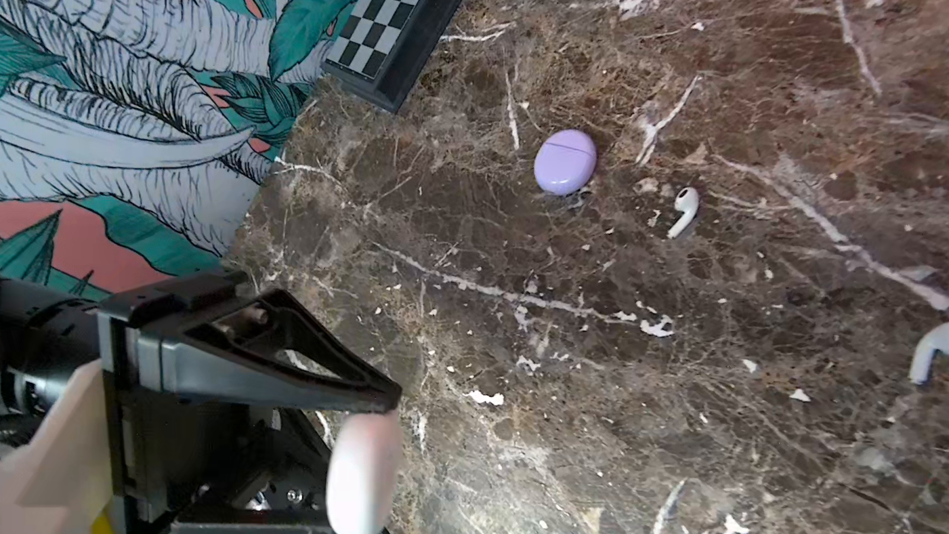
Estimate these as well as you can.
The closed lilac case has a width of 5 centimeters.
